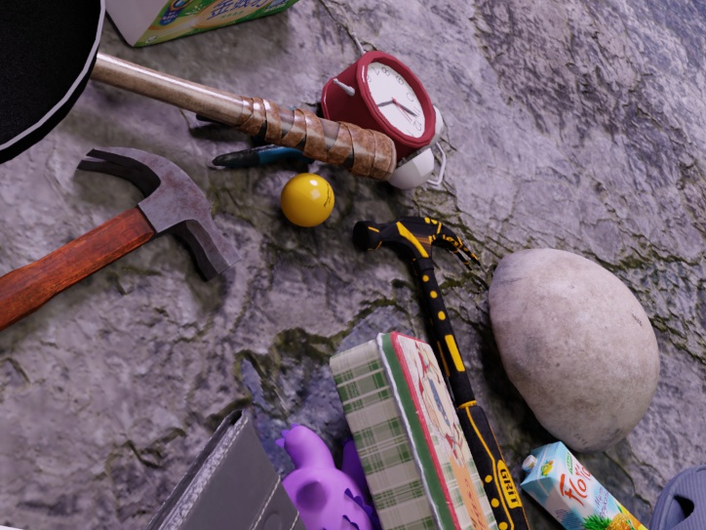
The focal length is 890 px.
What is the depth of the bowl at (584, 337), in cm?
74.2
